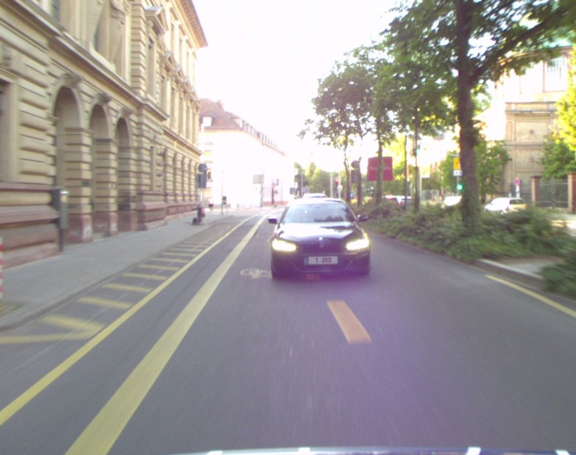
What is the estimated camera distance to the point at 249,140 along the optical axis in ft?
252

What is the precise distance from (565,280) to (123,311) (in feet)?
22.1

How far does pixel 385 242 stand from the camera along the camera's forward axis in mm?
16938

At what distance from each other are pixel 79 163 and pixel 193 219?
1930cm

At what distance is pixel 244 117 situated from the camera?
249 ft

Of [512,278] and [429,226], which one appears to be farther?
[429,226]

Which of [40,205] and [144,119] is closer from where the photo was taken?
[40,205]

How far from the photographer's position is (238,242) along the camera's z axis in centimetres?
1845

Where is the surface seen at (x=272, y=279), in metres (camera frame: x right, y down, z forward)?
(-0.27, 0.93, 9.35)

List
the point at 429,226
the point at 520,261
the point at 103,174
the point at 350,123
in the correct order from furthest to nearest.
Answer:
the point at 350,123 → the point at 103,174 → the point at 429,226 → the point at 520,261

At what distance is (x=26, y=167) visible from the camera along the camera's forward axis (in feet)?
37.6

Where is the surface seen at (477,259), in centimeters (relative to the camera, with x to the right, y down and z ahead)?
(394, 63, 1031)

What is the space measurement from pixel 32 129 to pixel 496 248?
10956 mm

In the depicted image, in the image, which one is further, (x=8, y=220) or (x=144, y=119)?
(x=144, y=119)

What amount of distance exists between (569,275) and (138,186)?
1835 cm

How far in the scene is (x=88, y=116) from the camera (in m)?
16.1

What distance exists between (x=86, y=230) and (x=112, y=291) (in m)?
7.22

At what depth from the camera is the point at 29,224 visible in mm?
11408

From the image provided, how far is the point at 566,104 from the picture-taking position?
2905 cm

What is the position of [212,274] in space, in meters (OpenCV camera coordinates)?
(-1.60, 0.99, 10.97)

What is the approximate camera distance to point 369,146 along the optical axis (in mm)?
31199

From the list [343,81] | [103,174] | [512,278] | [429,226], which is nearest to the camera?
[512,278]

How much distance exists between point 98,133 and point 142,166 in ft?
13.2
